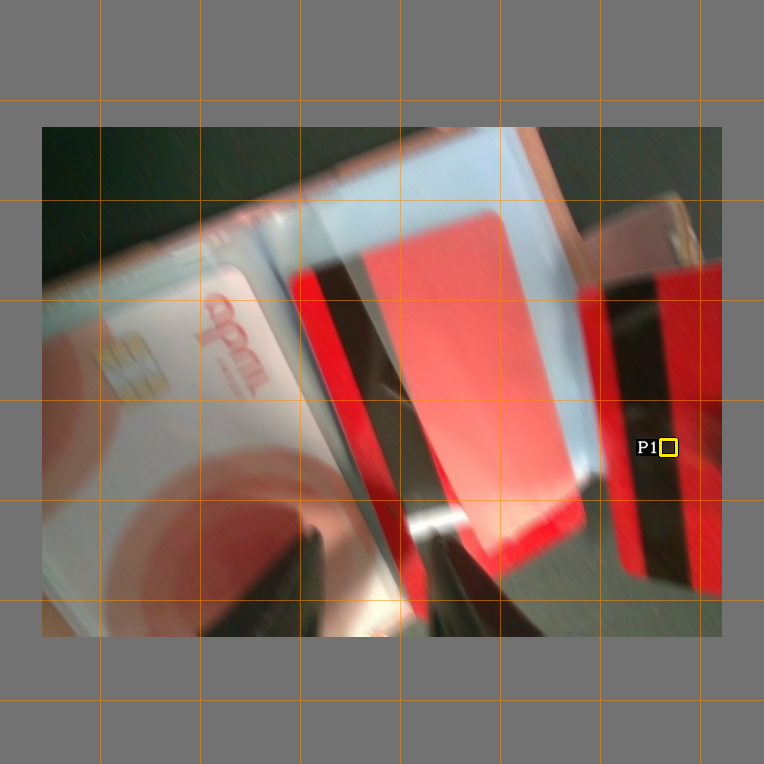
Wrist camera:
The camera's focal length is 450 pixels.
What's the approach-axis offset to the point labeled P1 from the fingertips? About 2.0 cm, forward only.
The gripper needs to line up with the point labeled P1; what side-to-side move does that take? 7.0 cm right or so.
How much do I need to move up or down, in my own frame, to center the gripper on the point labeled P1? That's 1.6 cm up, gripper frame.
